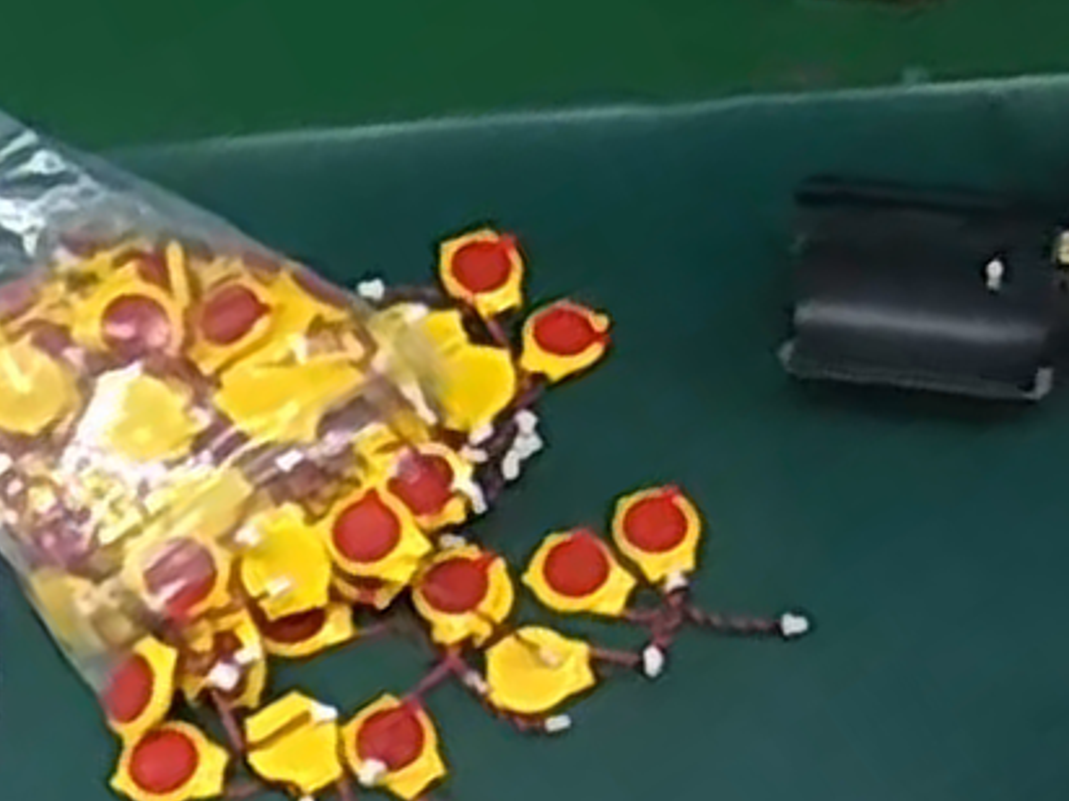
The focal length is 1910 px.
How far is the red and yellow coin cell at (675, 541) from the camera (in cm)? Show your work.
Opposite edges: (632, 493), (779, 640)
Real size ≈ 4.9 cm
Apparent size = √((779 − 632)² + (640 − 493)²) = 208 px
Distance from the camera = focal length × real size / apparent size = 1910 × 4.9 / 208 = 45.0 cm
